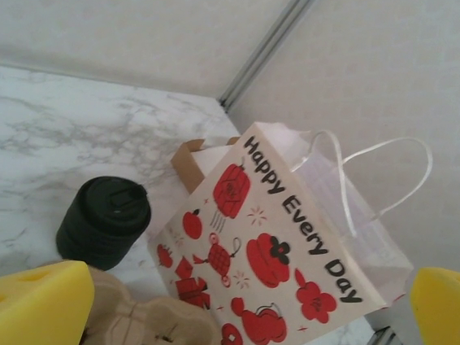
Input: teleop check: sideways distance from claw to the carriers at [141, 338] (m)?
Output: 0.112 m left
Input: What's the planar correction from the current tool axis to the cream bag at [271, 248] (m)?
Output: 0.018 m right, 0.148 m down
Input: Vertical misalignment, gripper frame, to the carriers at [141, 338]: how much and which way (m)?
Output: 0.220 m down
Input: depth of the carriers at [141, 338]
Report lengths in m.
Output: 0.317 m
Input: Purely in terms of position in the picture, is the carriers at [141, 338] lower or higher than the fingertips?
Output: lower
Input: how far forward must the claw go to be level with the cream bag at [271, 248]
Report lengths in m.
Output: 0.183 m
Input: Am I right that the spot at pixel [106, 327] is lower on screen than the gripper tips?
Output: yes
